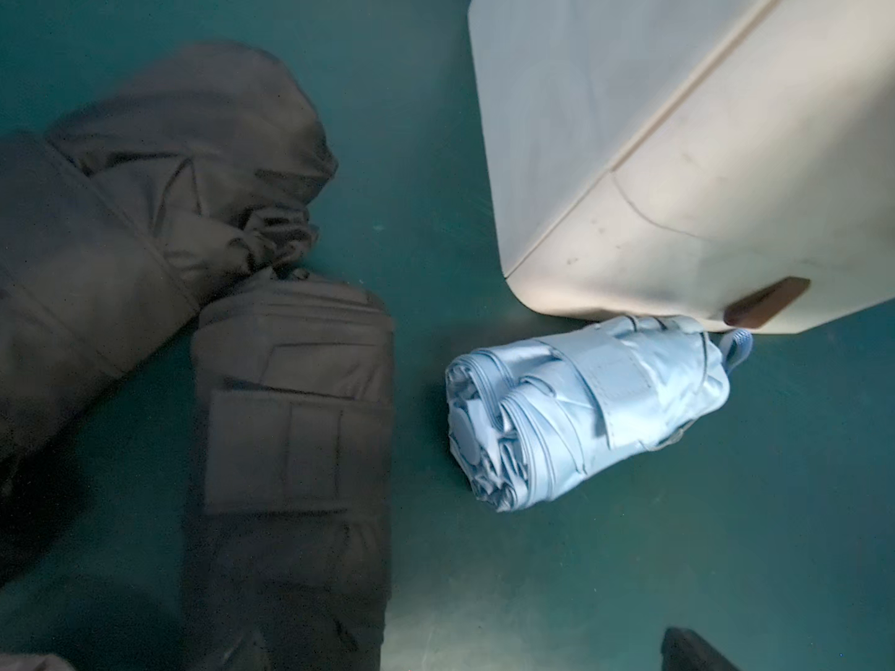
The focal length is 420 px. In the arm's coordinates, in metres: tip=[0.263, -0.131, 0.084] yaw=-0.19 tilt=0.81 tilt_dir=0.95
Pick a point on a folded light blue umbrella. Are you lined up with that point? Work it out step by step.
Folded light blue umbrella: pixel (577, 411)
Where the gripper would land if lowered vertically: (390, 584)
Error right in the picture ≈ 0.055 m
Error up in the picture ≈ 0.057 m
Picture right, in the arm's axes = (cos(yaw), sin(yaw)) = (cos(-0.19), sin(-0.19)) = (0.982, -0.189)
Picture up, in the arm's axes = (-sin(yaw), cos(yaw)) = (0.189, 0.982)
Move = error right × picture right + error up × picture up = 0.055 × (0.982, -0.189) + 0.057 × (0.189, 0.982) = (0.065, 0.046) m
Goal = tip + move = (0.263, -0.131) + (0.065, 0.046) = (0.328, -0.085) m
Distance to move = √(0.065² + 0.046²) = 0.080 m
Lined up (within 0.02 m)? 0.080 ≥ 0.02, so no
